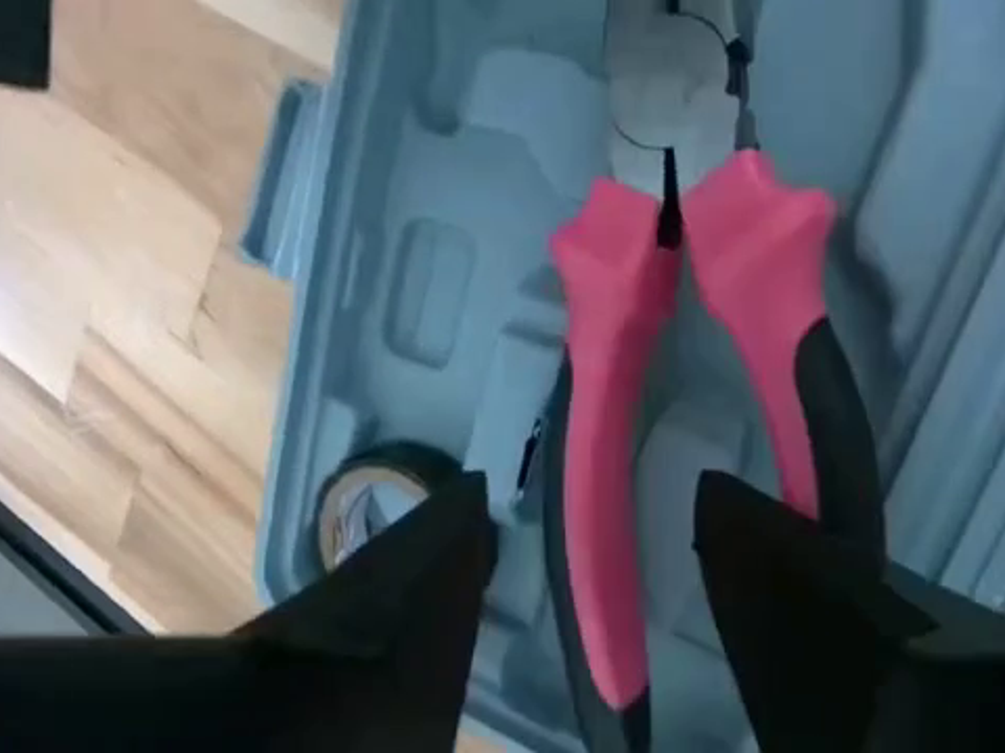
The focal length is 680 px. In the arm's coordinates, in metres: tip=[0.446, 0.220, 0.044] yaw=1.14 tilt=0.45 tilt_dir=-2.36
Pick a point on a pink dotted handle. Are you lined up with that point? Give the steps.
Pink dotted handle: pixel (618, 272)
Spot straight below the gripper: (596, 496)
Gap right in the image: about 0.002 m
Gap up in the image: about 0.035 m
Image right, in the arm's axes = (cos(yaw), sin(yaw)) = (cos(1.14), sin(1.14)) = (0.418, 0.909)
Image up, in the arm's axes = (-sin(yaw), cos(yaw)) = (-0.909, 0.418)
Move = gap right * image right + gap up * image up = 0.002 * (0.418, 0.909) + 0.035 * (-0.909, 0.418) = (-0.031, 0.016) m
Target = tip + move = (0.446, 0.220) + (-0.031, 0.016) = (0.415, 0.236) m
Length of the move = sqrt((-0.031)^2 + 0.016^2) = 0.035 m
Lined up (within 0.02 m)? 0.035 >= 0.02, so no
